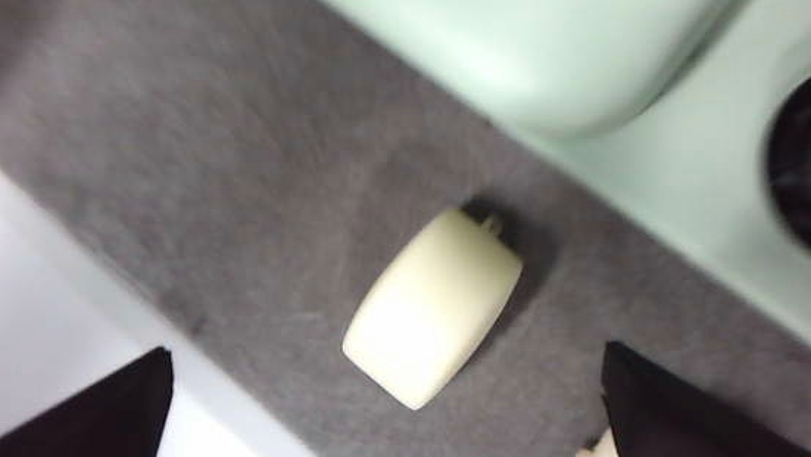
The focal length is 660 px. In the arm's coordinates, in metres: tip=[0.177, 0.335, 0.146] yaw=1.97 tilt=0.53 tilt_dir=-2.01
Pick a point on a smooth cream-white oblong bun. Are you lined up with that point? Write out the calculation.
Smooth cream-white oblong bun: at (433, 305)
Going straight down, the gripper lands at: (488, 310)
Gap right in the picture ≈ -0.016 m
Gap up in the picture ≈ 0.000 m
Picture right, in the arm's axes = (cos(yaw), sin(yaw)) = (cos(1.97), sin(1.97)) = (-0.389, 0.921)
Picture up, in the arm's axes = (-sin(yaw), cos(yaw)) = (-0.921, -0.389)
Move = gap right × picture right + gap up × picture up = -0.016 × (-0.389, 0.921) + 0.000 × (-0.921, -0.389) = (0.006, -0.015) m
Target = tip + move = (0.177, 0.335) + (0.006, -0.015) = (0.183, 0.320) m
Length of the move = √(0.006² + (-0.015)²) = 0.016 m
Lined up (within 0.02 m)? 0.016 < 0.02, so yes
